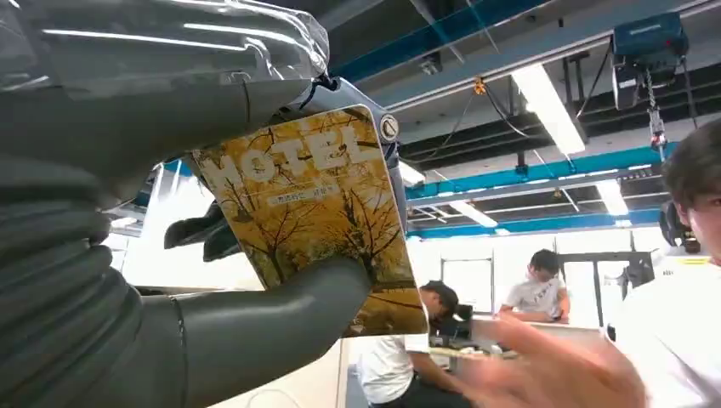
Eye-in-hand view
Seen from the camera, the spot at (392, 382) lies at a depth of 176cm.
